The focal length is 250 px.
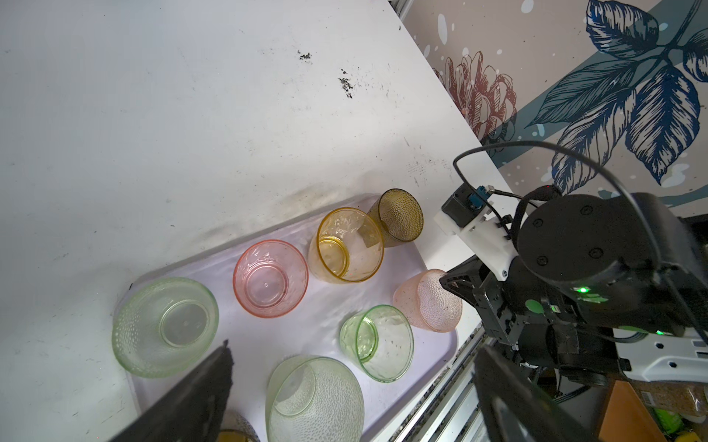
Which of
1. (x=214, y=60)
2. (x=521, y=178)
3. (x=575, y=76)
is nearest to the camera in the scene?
(x=214, y=60)

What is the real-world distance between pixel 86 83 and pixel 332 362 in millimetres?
437

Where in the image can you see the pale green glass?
(165, 327)

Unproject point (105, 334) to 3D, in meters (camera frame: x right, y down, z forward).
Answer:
(-0.249, 0.113, 0.250)

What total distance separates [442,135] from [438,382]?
455 mm

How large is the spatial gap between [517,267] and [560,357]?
24.4 cm

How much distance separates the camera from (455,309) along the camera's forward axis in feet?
1.084

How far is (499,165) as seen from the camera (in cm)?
66.8

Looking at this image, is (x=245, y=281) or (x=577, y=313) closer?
(x=577, y=313)

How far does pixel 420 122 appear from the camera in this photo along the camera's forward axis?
552 mm

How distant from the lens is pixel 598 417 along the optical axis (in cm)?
45.9

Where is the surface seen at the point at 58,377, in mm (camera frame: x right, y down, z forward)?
(-271, 140, 229)

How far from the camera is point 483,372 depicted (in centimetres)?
8.9

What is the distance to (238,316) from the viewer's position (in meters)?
0.297

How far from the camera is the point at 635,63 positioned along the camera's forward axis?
41.8 cm

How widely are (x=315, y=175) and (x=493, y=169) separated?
44.9 cm

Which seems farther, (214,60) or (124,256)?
(214,60)

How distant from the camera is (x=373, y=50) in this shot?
0.569 m
